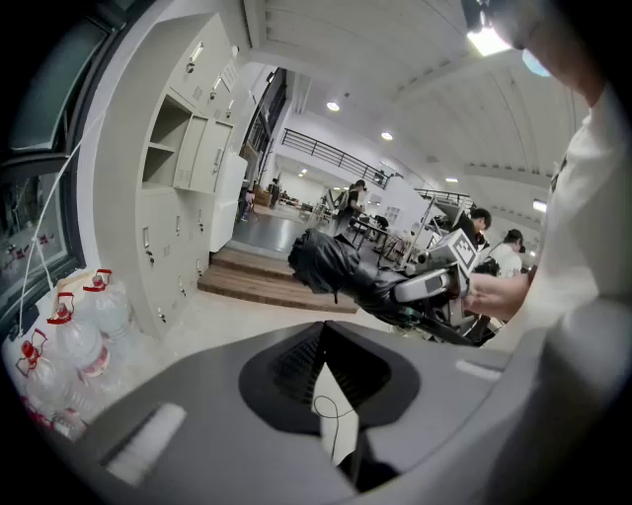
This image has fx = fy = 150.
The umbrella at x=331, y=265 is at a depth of 0.201 metres.
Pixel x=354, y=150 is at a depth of 5.825 metres.
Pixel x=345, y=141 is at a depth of 5.626 metres.
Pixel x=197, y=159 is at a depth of 0.604 metres.
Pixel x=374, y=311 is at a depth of 0.212 metres.
